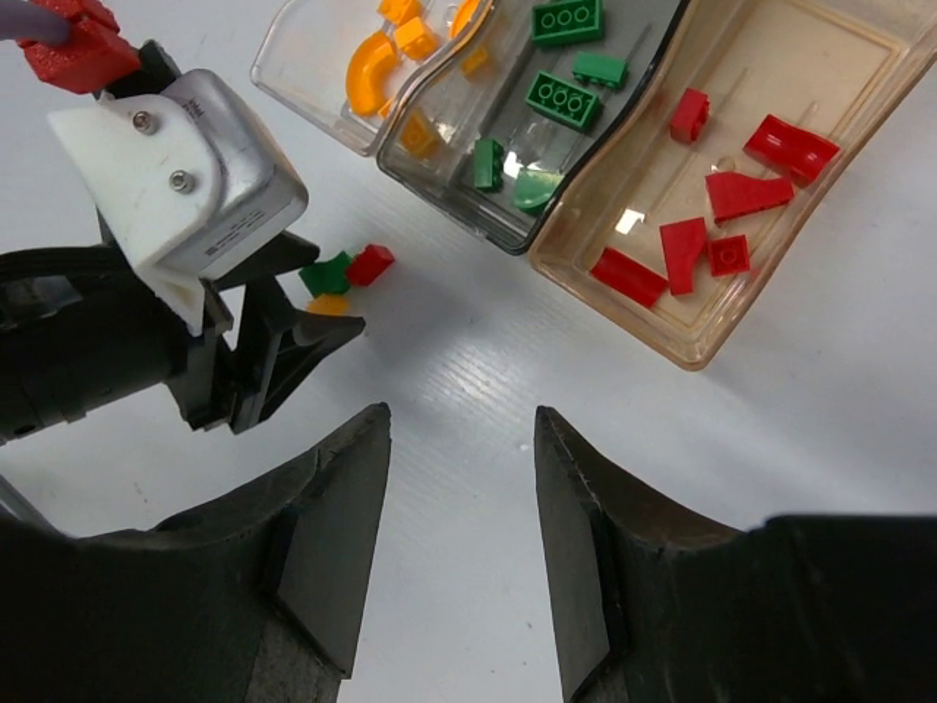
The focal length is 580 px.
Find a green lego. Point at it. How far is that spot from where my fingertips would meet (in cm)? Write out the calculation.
Where the fingertips would meet: pixel (459, 419), depth ≈ 14.9 cm
Green lego: pixel (600, 69), depth ≈ 26.4 cm
Forward = object depth − fingertip depth = 26.4 − 14.9 = 11.5 cm
Right of the fingertips ≈ 6.1 cm
Down from the fingertips ≈ -14.7 cm
Straight-line distance = √(forward² + right² + down²) = √(11.5² + 6.1² + (-14.7)²) = 19.6 cm
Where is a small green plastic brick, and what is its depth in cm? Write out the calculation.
Location: (561, 101)
Edges: (555, 120), (573, 83)
Apparent span = √((573 − 555)² + (120 − 83)²) = 41 px
Physical span ≈ 2.0 cm
Depth = focal length × physical span / apparent span = 580 × 2.0 / 41 = 28.3 cm
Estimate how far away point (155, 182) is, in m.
0.14
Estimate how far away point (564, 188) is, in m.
0.22
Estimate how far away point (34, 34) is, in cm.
13.2
